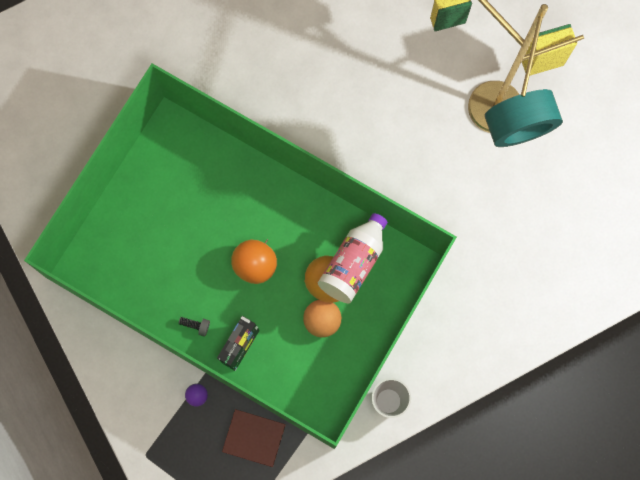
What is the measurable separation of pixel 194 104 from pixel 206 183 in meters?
0.147

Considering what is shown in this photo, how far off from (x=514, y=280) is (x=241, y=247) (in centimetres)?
49.5

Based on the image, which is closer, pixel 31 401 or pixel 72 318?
pixel 72 318

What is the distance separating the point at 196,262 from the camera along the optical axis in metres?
2.179

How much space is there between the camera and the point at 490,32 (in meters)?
2.273

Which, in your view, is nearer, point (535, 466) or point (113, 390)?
point (113, 390)

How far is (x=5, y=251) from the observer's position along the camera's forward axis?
10.169 ft

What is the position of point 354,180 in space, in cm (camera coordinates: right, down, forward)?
(5.8, -10.0, 203.9)

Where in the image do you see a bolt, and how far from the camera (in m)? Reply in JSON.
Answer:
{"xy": [196, 325], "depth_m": 2.135}

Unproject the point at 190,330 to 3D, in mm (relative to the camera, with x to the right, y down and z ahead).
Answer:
(-230, 161, 2154)

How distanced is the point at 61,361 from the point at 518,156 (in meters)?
1.382

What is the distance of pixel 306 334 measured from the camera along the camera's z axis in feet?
7.068

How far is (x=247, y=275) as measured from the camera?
2.109m

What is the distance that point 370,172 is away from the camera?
221.7cm

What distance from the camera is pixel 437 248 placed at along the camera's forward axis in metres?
2.153

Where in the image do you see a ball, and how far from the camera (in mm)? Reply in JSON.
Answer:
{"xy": [196, 395], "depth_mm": 2095}

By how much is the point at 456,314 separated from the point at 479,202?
8.30 inches

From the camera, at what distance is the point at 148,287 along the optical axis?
85.39 inches

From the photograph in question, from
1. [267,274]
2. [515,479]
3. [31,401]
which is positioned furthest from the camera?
[515,479]
